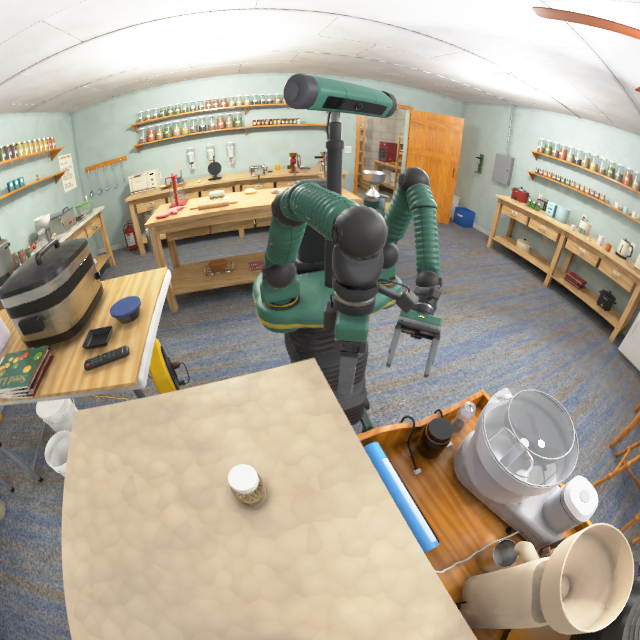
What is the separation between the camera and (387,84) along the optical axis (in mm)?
3649

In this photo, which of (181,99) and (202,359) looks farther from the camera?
(181,99)

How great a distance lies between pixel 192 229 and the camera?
92.23 inches

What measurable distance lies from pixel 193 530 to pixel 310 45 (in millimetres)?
3525

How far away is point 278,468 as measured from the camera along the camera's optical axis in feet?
1.808

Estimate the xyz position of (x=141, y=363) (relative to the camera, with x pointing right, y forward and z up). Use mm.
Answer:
(-555, 781, -135)

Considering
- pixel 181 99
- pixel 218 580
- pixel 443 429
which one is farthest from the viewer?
pixel 181 99

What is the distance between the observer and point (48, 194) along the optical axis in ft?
7.551

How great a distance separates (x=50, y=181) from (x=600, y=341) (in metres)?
7.046

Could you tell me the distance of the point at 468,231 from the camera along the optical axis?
185.24 inches

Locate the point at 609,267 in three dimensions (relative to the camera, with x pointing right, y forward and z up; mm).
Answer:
(3356, 2134, 609)

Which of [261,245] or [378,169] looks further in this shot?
[378,169]

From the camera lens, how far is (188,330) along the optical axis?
233.8 centimetres

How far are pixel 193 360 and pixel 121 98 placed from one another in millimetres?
4068

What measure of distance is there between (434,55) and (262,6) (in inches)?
71.92

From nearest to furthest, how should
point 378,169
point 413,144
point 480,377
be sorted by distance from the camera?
point 480,377
point 413,144
point 378,169

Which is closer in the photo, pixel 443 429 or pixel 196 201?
pixel 443 429

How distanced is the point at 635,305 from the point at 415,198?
153.76 inches

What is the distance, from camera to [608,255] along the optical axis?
2.086m

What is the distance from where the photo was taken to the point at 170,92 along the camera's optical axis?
9.474 feet

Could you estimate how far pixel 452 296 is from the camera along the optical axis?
9.349 feet

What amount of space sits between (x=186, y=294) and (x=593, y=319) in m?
4.942

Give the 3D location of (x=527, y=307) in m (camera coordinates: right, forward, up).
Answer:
(2.369, 2.735, 0.143)
